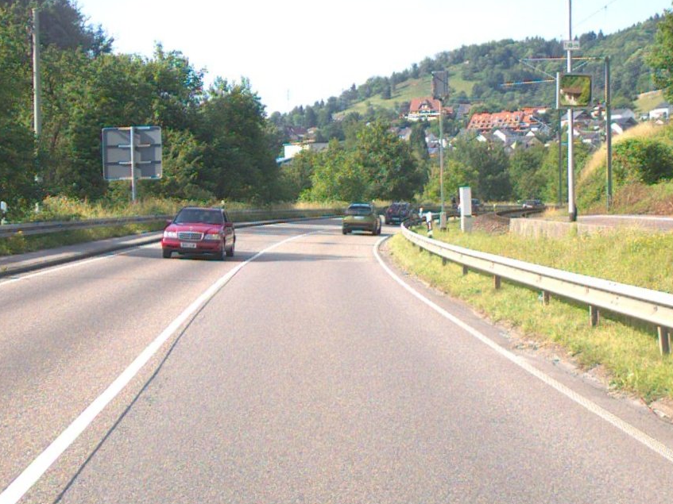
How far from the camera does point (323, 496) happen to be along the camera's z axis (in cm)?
672

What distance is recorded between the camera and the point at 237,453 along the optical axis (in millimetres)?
7881

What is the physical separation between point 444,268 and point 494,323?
9642 millimetres

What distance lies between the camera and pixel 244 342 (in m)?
14.2

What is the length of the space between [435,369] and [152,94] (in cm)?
5995

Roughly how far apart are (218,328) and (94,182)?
168ft

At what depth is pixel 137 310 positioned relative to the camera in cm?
1776

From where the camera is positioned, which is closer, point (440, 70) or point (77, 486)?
point (77, 486)

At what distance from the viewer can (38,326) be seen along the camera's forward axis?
15.4 meters

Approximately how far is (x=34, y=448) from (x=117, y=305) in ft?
34.5

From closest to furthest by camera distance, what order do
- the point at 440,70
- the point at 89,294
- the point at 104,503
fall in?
1. the point at 104,503
2. the point at 89,294
3. the point at 440,70

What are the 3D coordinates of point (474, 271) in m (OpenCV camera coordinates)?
(2.62, 0.35, 24.34)

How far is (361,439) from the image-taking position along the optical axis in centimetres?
844

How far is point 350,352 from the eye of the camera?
13.4 metres

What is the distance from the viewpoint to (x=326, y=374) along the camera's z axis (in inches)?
464

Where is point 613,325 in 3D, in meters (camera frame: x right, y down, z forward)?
(3.05, 0.76, 14.23)

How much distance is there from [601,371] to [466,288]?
374 inches

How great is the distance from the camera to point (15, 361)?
12008mm

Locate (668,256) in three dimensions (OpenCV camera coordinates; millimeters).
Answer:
(4299, 60, 16699)

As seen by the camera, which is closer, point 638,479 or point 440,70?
point 638,479

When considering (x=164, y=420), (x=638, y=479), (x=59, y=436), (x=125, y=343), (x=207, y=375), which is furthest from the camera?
(x=125, y=343)

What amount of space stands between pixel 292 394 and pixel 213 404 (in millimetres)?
860

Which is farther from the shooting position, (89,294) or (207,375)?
(89,294)
